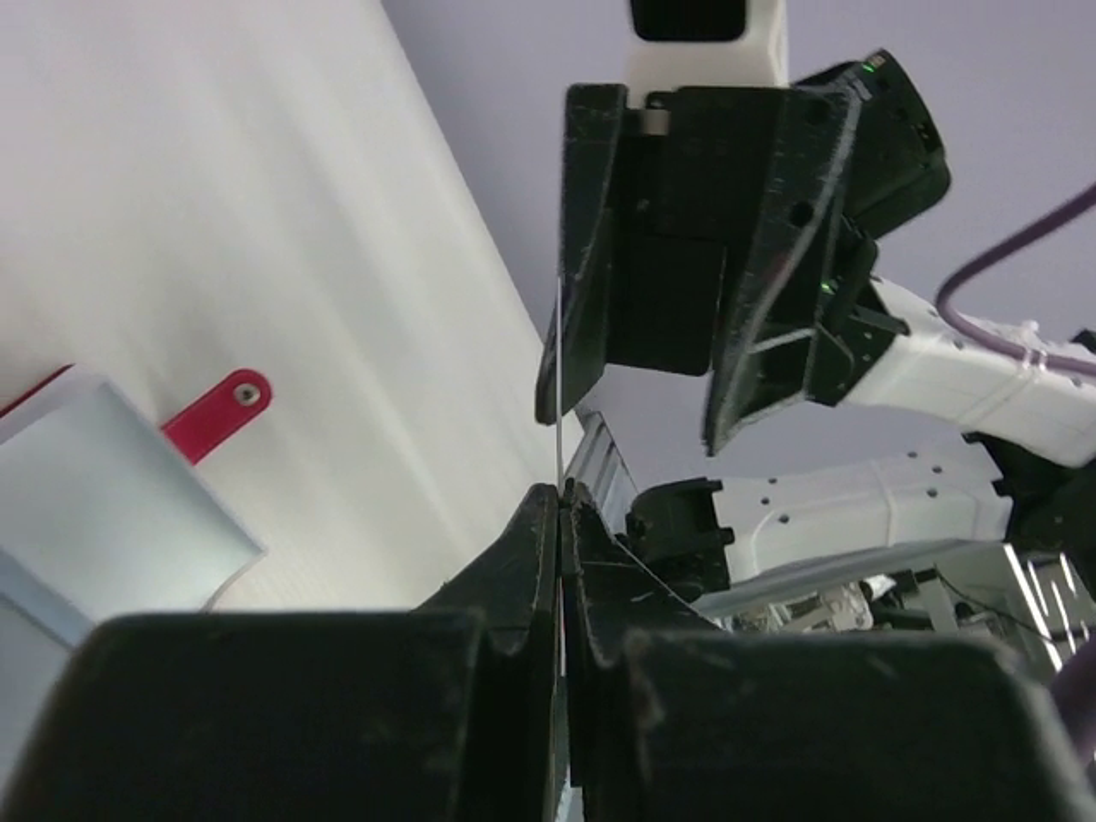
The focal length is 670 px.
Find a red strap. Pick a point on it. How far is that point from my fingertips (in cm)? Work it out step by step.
Where the fingertips would meet: pixel (561, 498), depth ≈ 14.9 cm
Red strap: pixel (242, 394), depth ≈ 29.4 cm
Forward = object depth − fingertip depth = 29.4 − 14.9 = 14.5 cm
Right of the fingertips ≈ -14.0 cm
Down from the fingertips ≈ -2.7 cm
Distance = √(forward² + right² + down²) = √(14.5² + (-14.0)² + (-2.7)²) = 20.3 cm
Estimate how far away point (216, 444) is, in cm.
29.3
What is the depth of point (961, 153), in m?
0.62
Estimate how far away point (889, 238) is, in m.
0.66
